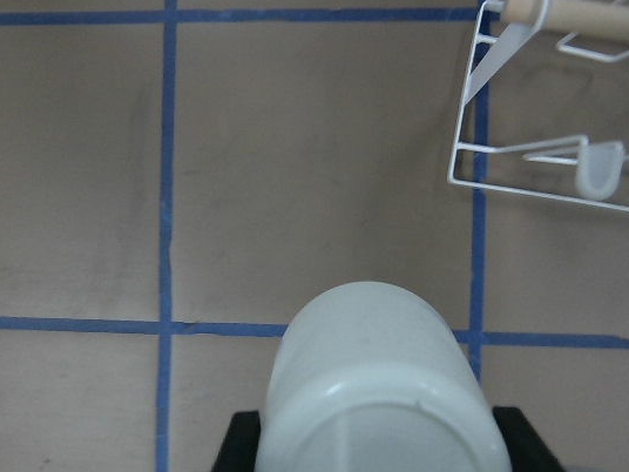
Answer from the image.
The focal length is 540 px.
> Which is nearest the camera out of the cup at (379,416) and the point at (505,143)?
cup at (379,416)
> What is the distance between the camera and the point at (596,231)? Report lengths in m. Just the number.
0.393
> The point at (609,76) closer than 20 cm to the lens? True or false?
false
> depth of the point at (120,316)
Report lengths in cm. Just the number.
43.2
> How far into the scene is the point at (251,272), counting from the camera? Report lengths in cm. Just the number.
42.0
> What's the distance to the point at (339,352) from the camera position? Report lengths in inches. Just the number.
5.5
